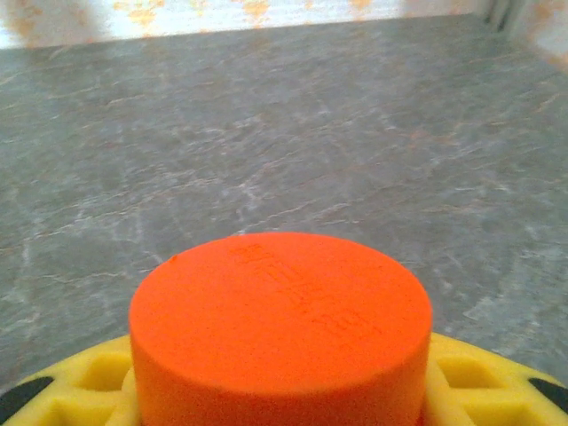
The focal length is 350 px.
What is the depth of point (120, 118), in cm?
31.9
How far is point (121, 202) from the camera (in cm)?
24.7
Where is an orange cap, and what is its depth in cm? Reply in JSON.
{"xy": [259, 328], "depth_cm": 5.3}
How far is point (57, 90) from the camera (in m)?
0.356
